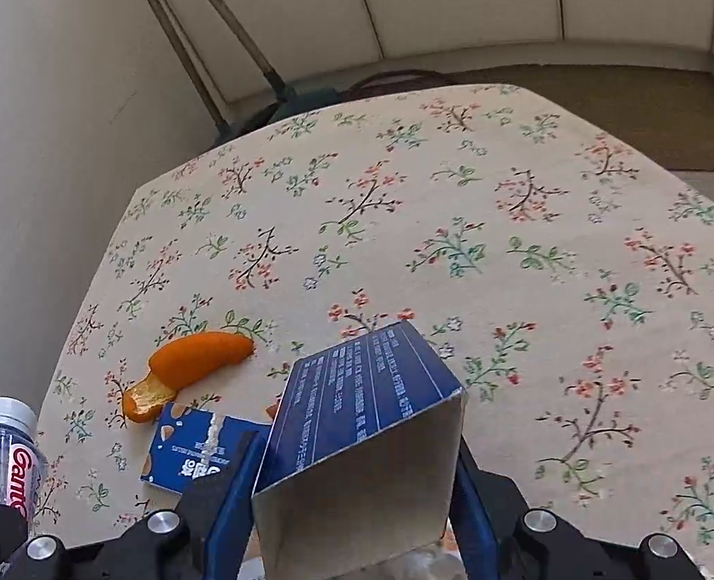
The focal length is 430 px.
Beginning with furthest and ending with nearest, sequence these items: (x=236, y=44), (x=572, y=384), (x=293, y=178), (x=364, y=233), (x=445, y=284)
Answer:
1. (x=236, y=44)
2. (x=293, y=178)
3. (x=364, y=233)
4. (x=445, y=284)
5. (x=572, y=384)

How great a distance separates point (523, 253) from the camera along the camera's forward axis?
260 millimetres

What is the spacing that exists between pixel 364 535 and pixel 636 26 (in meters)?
1.068

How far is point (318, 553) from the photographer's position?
86 millimetres

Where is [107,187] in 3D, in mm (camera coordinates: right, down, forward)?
(-398, -175, 597)

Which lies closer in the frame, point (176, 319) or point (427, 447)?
point (427, 447)

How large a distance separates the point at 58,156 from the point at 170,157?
0.257 metres

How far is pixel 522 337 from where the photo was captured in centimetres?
23.0

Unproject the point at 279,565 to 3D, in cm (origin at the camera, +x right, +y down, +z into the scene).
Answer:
(-1.9, 6.6, 8.7)

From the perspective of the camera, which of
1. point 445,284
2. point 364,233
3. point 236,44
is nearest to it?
point 445,284

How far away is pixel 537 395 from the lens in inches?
8.22

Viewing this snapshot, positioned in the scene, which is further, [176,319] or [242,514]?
[176,319]

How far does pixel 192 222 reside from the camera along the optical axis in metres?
0.381

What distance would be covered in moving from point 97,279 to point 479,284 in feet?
1.241

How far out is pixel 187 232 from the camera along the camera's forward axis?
14.66 inches

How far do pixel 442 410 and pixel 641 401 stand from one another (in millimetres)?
175

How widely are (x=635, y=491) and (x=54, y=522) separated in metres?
0.403

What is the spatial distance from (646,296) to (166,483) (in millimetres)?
312

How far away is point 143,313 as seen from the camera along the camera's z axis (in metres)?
0.333

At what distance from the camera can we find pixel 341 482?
0.272 feet

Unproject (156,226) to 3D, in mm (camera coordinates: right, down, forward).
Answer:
(-204, -69, 404)

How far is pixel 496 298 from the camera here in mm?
249
